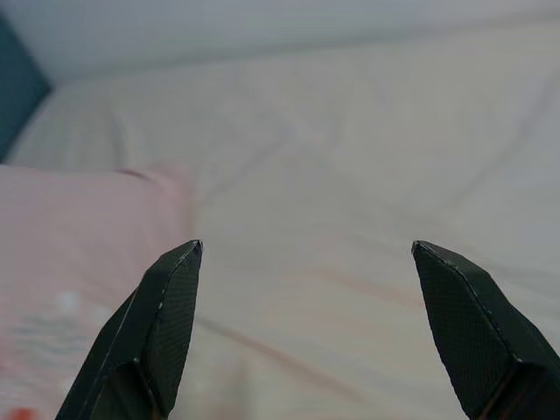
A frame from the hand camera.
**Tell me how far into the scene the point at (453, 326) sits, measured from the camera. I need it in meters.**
0.086 m.

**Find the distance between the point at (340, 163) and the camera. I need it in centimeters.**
57.7 cm from the camera.

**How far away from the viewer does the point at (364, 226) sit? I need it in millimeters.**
Estimated at 495 mm.

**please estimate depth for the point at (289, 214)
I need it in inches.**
Roughly 20.6 in from the viewpoint.

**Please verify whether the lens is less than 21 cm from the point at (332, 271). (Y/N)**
N

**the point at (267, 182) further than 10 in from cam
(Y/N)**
Y

